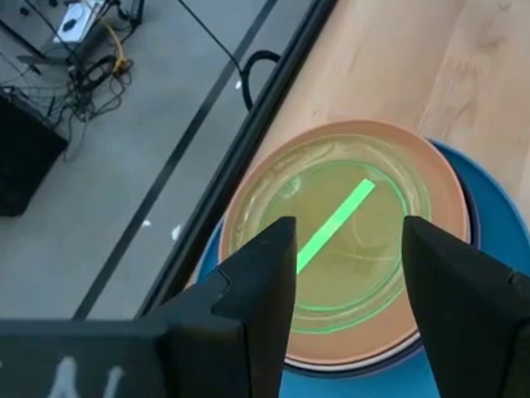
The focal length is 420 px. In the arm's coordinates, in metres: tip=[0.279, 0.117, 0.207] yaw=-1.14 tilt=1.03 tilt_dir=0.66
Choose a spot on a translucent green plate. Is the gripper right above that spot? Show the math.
Translucent green plate: pixel (336, 243)
Where the gripper would land: (451, 383)
Error right in the image ≈ -0.062 m
Error up in the image ≈ 0.093 m
Image right, in the arm's axes = (cos(yaw), sin(yaw)) = (cos(-1.14), sin(-1.14)) = (0.418, -0.909)
Image up, in the arm's axes = (-sin(yaw), cos(yaw)) = (0.909, 0.418)
Move = error right × image right + error up × image up = -0.062 × (0.418, -0.909) + 0.093 × (0.909, 0.418) = (0.059, 0.095) m
Target = tip + move = (0.279, 0.117) + (0.059, 0.095) = (0.338, 0.212) m
Distance to move = √(0.059² + 0.095²) = 0.112 m
Lined up (within 0.02 m)? 0.112 ≥ 0.02, so no
